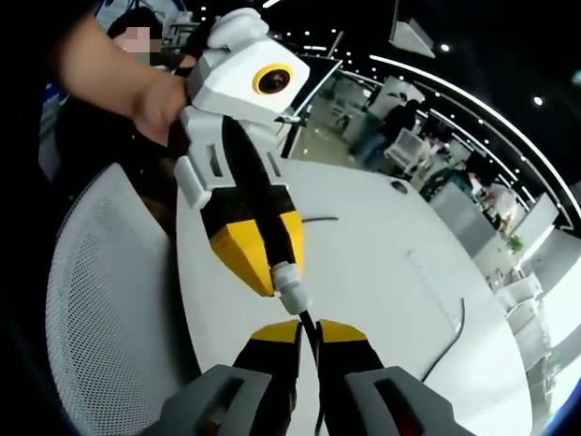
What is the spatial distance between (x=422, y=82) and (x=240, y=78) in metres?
5.449

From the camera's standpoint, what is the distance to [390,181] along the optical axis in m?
0.943

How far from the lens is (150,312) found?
209 millimetres

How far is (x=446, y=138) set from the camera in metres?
2.440

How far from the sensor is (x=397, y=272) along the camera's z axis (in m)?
0.442

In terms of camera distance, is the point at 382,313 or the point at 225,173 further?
the point at 382,313

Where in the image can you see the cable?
(304, 322)

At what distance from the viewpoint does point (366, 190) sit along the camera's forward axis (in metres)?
0.726

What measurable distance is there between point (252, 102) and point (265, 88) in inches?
0.57

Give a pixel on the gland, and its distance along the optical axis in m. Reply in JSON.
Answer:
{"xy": [291, 285], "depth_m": 0.116}

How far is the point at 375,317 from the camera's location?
32.6 cm

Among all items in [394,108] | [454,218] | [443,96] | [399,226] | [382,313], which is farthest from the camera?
[443,96]

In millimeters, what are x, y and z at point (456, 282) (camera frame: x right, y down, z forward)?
(600, 230, 506)

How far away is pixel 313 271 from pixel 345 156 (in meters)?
3.271

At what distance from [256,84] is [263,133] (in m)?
0.054

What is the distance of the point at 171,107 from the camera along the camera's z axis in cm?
11.2

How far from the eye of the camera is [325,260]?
39.7 centimetres

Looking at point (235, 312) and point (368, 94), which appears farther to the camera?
point (368, 94)

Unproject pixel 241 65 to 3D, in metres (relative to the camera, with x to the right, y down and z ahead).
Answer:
(-0.032, -0.095, 0.094)
